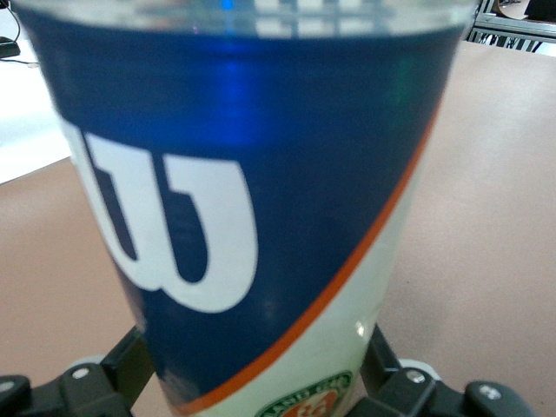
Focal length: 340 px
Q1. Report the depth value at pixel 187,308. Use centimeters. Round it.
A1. 9 centimeters

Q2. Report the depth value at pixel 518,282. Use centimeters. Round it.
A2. 27 centimeters

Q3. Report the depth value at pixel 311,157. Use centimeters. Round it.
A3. 8 centimeters

